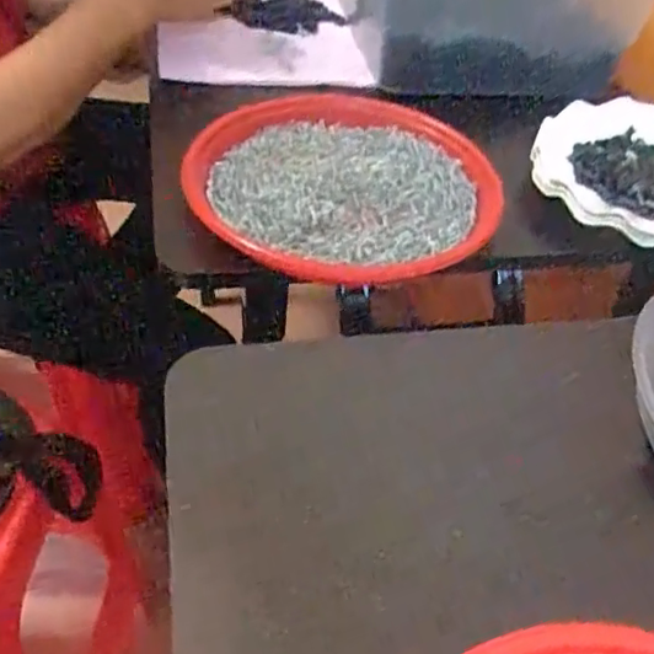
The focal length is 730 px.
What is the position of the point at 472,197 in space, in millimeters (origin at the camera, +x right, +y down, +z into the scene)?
(119, -106, 590)

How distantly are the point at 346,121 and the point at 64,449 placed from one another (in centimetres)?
42.7

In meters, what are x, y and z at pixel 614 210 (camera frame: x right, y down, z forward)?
(0.225, -0.091, 0.564)

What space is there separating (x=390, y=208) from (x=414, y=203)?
0.070 ft

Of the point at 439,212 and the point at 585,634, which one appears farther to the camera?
the point at 439,212

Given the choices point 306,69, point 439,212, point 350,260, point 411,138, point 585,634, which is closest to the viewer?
point 585,634

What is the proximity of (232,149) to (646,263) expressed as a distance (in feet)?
1.166

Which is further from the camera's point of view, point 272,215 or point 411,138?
point 411,138

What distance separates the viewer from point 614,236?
0.578 meters

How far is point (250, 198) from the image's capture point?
0.561 m

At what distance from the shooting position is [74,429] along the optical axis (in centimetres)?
75.2

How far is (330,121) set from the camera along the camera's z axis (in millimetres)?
656

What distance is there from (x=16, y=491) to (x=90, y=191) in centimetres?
29.5

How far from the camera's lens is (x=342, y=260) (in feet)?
1.706

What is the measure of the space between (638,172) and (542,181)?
9.3cm

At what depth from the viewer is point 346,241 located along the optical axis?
0.538 meters

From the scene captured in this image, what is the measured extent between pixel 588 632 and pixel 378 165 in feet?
1.299

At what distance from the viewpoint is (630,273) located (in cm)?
59.5

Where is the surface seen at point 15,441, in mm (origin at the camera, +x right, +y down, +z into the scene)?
(-301, 111, 720)

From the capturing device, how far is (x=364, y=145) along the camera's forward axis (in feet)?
2.071

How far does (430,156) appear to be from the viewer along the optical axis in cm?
61.8

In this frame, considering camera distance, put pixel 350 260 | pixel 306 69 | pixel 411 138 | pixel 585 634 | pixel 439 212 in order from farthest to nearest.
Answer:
pixel 306 69 > pixel 411 138 > pixel 439 212 > pixel 350 260 > pixel 585 634

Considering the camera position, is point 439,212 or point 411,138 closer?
point 439,212
